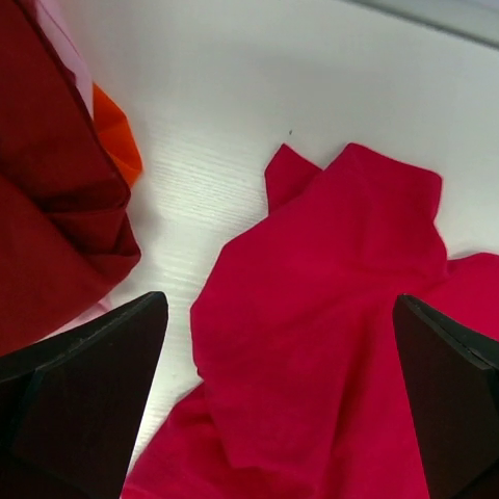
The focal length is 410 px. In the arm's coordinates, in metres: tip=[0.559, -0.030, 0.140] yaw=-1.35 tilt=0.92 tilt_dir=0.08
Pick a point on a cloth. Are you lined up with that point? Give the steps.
Cloth: at (298, 413)
Spot straight below the gripper: (256, 286)
Error right in the image ≈ 0.025 m
Error up in the image ≈ -0.078 m
Image right, in the arm's axes = (cos(yaw), sin(yaw)) = (cos(-1.35), sin(-1.35)) = (0.219, -0.976)
Image up, in the arm's axes = (-sin(yaw), cos(yaw)) = (0.976, 0.219)
Move = error right × image right + error up × image up = 0.025 × (0.219, -0.976) + (-0.078) × (0.976, 0.219) = (-0.071, -0.041) m
Target = tip + move = (0.559, -0.030) + (-0.071, -0.041) = (0.488, -0.071) m
Length of the move = √((-0.071)² + (-0.041)²) = 0.082 m
Lined up (within 0.02 m)? 0.082 ≥ 0.02, so no
